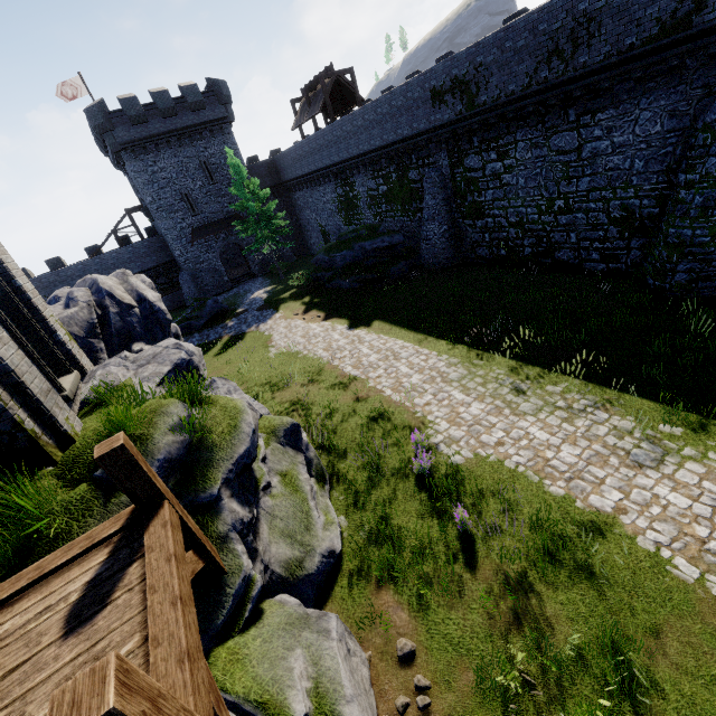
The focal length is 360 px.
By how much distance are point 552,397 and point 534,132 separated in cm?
1290

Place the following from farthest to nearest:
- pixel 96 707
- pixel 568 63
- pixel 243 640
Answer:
pixel 568 63 → pixel 243 640 → pixel 96 707

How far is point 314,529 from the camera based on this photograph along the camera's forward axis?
25.2 ft

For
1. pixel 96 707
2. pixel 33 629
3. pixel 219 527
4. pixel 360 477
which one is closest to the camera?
pixel 96 707

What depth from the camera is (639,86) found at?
1239cm

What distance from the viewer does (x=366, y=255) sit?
24.8 m

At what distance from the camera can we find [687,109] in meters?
11.8

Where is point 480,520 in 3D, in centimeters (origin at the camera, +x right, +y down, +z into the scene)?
(244, 324, 713)

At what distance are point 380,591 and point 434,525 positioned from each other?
1.72 metres

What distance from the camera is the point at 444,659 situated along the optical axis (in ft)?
18.7

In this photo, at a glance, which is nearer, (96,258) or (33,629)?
(33,629)

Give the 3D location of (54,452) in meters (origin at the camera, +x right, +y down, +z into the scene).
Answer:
(-5.42, 1.69, 6.39)

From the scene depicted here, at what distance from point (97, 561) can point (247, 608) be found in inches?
93.1

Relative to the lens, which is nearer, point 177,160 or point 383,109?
point 383,109

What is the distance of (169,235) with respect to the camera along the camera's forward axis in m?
33.7

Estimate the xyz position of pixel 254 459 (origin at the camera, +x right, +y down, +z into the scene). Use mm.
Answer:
(-2115, 2069, 7316)

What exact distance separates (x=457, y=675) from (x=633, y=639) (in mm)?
2654

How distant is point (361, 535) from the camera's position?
7867 mm

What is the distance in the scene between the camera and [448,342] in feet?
47.7

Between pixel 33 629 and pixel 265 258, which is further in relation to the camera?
pixel 265 258

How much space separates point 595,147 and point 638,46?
10.6 feet

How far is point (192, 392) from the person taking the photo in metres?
7.75

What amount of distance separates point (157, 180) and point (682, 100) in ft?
118
